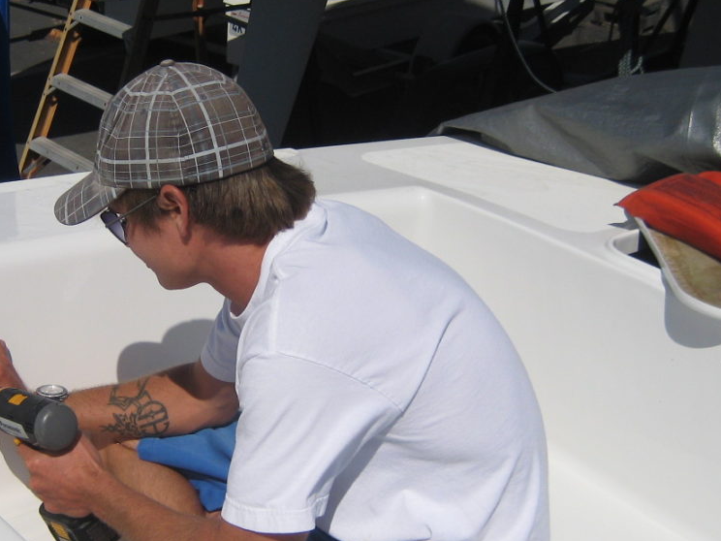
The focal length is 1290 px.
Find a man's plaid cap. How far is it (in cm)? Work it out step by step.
Pixel: (168, 136)
Endpoints: (53, 208), (248, 100)
Size in the image = √((248 - 53)² + (208 - 100)²) = 223 px
Real size ≈ 24.7 cm
Distance from the camera = focal length × real size / size in the image = 1290 × 24.7 / 223 = 142.9 cm
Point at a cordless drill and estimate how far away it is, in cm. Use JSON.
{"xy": [45, 436], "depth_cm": 151.7}
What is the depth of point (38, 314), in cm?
190.7
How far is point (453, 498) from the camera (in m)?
1.489
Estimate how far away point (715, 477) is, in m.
1.825
